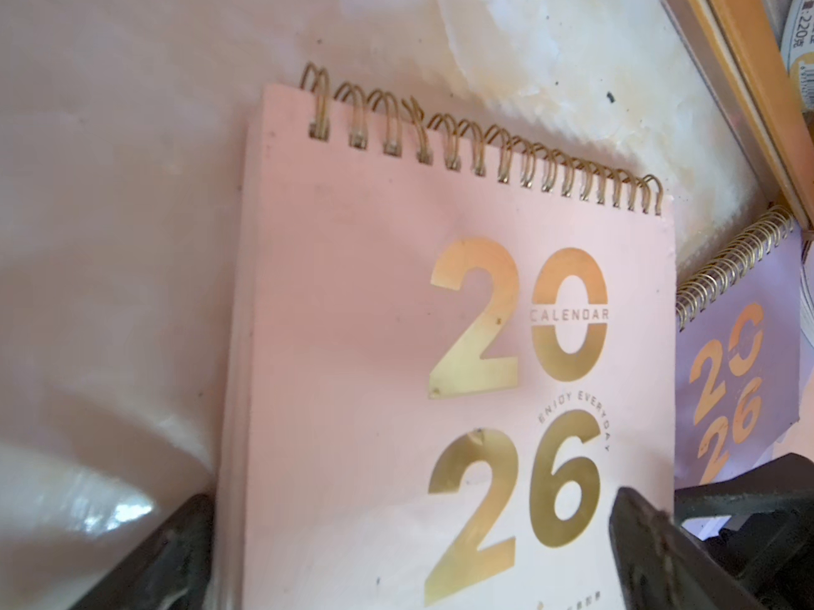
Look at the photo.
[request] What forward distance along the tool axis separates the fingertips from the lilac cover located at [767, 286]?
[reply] 0.119m
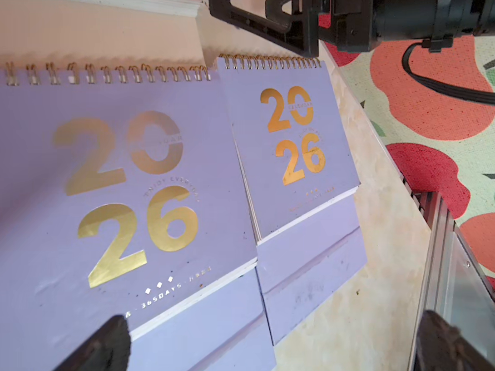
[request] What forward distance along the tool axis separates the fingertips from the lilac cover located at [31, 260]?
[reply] 0.049m
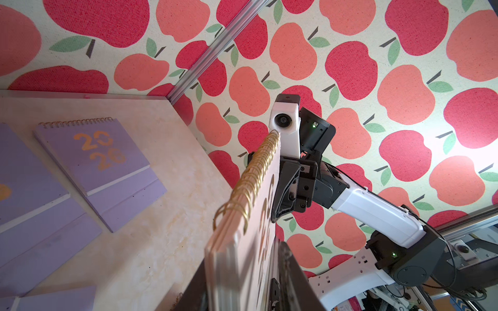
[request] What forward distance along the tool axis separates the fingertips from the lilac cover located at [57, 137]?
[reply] 0.225m
